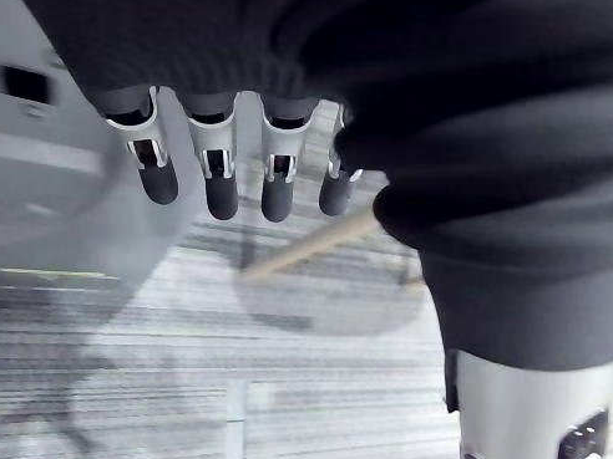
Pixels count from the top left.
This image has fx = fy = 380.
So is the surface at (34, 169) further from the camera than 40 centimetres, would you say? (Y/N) N.
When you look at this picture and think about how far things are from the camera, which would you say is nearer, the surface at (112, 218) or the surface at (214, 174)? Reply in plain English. The surface at (214, 174) sits closer.
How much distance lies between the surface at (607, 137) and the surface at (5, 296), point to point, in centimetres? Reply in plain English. Somewhere around 57.4 centimetres.
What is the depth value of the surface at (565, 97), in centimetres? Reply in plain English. About 4.4 centimetres from the camera.
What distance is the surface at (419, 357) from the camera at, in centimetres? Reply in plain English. About 68.7 centimetres from the camera.
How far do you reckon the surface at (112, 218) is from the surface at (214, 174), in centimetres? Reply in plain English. Best guess: 14.9 centimetres.
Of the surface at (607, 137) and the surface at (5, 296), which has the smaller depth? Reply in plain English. It's the surface at (607, 137).
